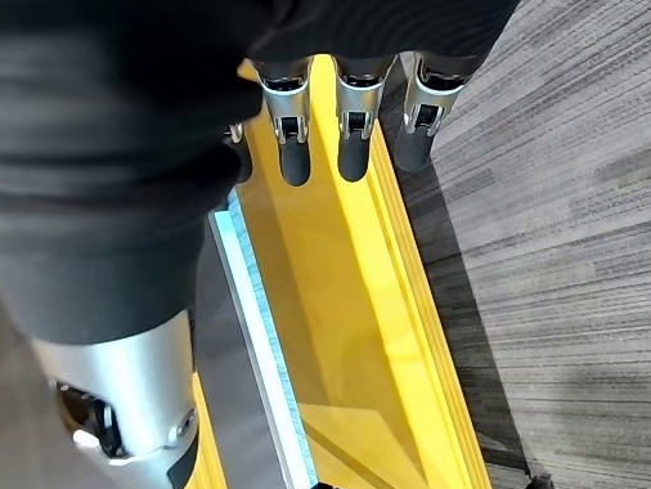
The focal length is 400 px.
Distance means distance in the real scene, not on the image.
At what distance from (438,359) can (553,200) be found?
0.260 metres

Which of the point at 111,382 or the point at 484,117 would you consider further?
the point at 484,117

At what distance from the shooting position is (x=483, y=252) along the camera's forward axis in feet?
1.982

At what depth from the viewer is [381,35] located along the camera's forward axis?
78mm

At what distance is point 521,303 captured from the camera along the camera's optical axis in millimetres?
575

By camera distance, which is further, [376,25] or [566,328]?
[566,328]

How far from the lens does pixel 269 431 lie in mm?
1046

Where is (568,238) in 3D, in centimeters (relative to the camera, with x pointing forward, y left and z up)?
(52.5, -31.9, 0.8)

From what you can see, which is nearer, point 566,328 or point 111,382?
point 111,382

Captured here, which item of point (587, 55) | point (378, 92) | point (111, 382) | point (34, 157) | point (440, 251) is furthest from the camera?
point (440, 251)

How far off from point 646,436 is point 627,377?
0.256 ft

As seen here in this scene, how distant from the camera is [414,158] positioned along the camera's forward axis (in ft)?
0.553

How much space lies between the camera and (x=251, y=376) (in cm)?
105.0

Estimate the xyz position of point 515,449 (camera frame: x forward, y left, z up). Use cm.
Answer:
(62.9, -29.8, -32.3)

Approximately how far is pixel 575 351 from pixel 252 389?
2.505ft

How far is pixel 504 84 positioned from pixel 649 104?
6.58 inches

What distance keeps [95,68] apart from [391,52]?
0.193 feet

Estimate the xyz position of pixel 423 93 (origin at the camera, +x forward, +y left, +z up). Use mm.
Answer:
(132, -32, 49)

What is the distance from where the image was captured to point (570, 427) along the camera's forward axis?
1.835ft

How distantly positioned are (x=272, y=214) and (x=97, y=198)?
2.258 feet

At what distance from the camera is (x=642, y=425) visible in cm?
50.1

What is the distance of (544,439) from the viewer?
1.935 ft

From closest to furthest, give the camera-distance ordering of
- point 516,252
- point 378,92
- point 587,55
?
point 378,92
point 587,55
point 516,252
